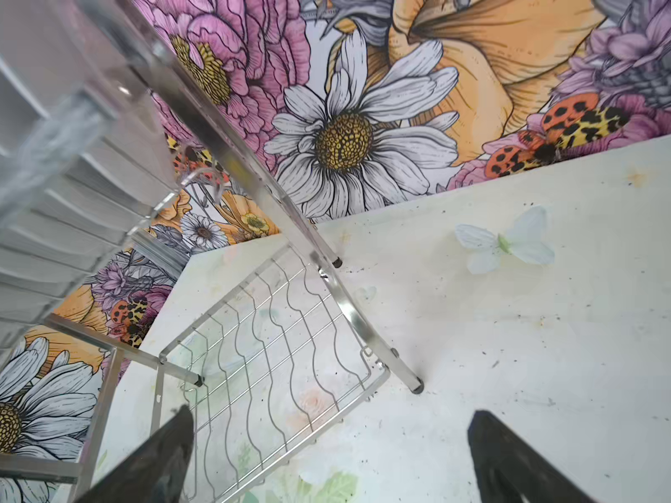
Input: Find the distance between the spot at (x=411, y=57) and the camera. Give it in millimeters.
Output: 344mm
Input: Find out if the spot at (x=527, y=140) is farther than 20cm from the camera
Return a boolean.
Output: true
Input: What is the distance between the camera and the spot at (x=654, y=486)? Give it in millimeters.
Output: 190mm
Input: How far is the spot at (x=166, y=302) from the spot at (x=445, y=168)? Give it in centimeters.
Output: 71.5cm
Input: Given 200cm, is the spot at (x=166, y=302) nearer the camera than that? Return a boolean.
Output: true
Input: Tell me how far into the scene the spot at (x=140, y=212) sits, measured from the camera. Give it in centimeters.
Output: 17.9cm
